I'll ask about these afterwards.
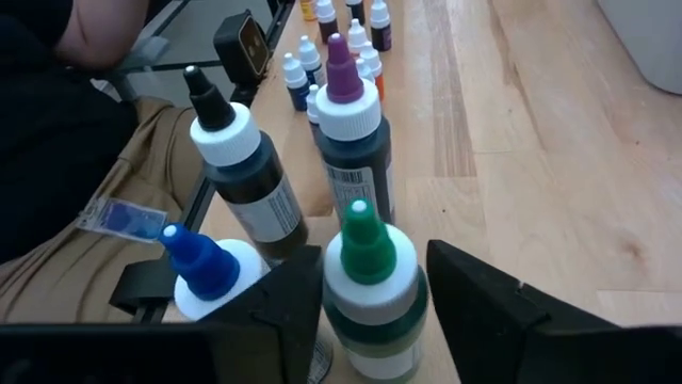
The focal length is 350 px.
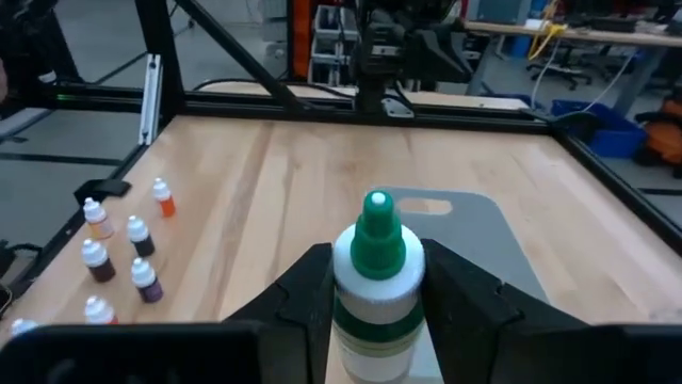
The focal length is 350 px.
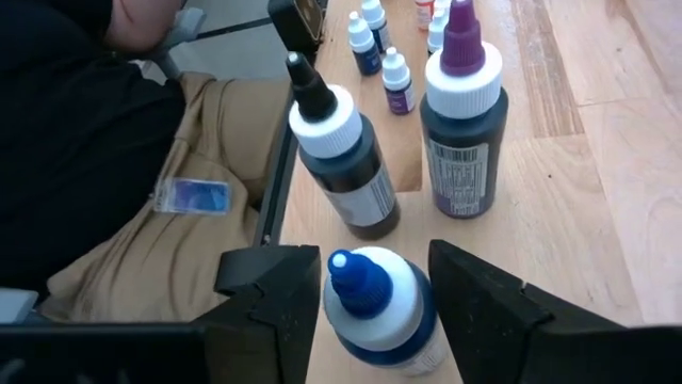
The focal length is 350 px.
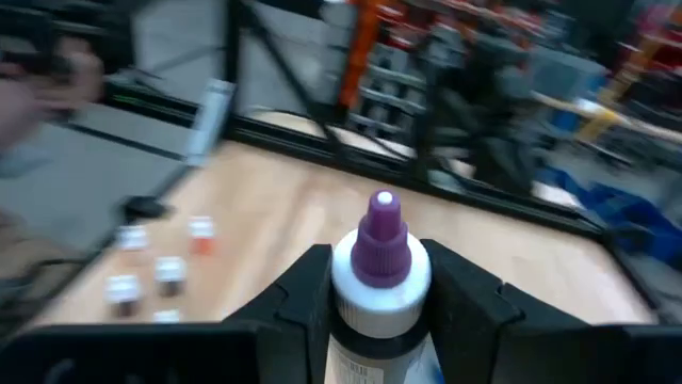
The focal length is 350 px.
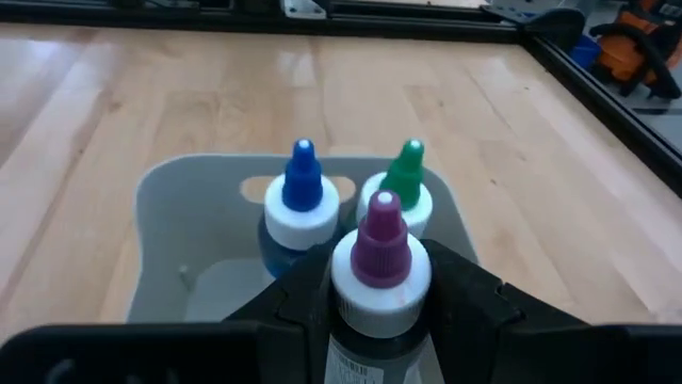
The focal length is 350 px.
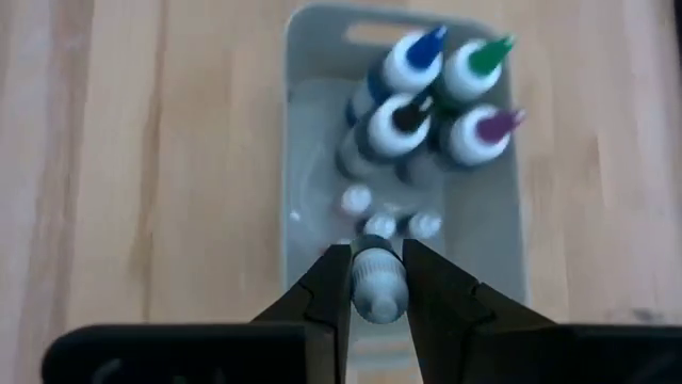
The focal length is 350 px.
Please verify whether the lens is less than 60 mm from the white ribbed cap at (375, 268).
No

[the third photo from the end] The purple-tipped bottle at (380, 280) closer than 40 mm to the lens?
No

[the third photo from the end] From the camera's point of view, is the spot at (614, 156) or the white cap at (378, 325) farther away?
spot at (614, 156)

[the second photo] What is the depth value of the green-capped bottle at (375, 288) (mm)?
91

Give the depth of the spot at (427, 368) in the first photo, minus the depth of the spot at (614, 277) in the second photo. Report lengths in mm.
-225

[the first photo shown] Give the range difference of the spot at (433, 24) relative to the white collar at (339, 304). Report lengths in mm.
254

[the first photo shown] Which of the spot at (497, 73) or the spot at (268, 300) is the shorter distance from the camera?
spot at (268, 300)

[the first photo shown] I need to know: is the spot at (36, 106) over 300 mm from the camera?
Yes

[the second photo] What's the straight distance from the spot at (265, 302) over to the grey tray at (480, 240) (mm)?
339

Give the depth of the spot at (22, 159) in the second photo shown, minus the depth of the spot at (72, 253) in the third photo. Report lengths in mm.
1396

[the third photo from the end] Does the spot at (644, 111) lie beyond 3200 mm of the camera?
No

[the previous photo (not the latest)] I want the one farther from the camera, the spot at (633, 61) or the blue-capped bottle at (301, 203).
spot at (633, 61)

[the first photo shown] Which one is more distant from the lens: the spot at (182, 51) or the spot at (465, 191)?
spot at (182, 51)

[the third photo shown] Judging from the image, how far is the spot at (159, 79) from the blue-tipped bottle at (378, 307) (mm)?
974

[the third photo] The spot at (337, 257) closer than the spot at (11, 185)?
Yes

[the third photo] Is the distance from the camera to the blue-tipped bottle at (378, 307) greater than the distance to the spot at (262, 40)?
No

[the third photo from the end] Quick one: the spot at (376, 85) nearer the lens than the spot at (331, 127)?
No

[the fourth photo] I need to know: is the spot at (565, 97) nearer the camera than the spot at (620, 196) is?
Yes

